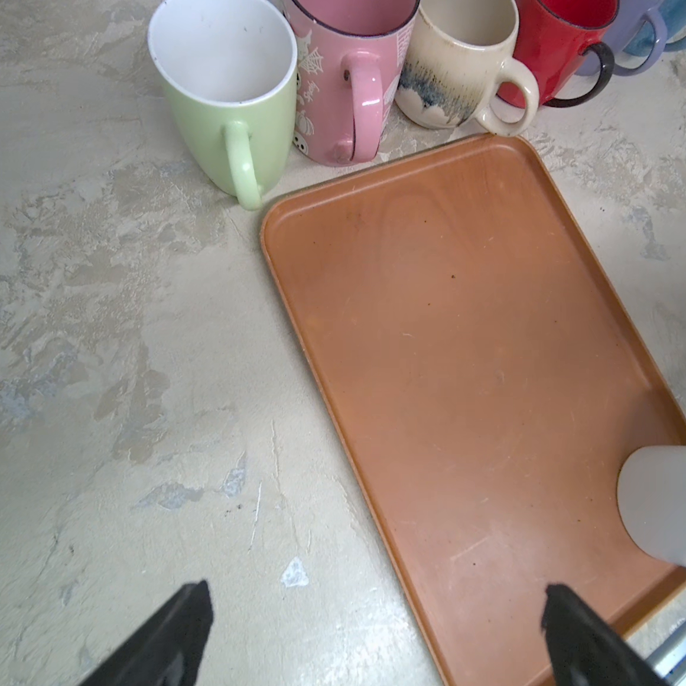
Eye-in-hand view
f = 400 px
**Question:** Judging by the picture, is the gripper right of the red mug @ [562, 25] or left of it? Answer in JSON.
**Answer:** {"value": "left"}

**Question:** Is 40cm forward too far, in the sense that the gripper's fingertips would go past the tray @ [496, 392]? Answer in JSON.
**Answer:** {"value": true}

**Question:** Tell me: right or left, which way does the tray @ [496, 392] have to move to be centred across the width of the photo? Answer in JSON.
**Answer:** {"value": "left"}

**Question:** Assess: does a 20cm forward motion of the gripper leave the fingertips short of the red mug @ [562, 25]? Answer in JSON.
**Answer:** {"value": true}

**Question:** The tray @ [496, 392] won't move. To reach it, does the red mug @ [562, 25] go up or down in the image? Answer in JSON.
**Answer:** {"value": "down"}

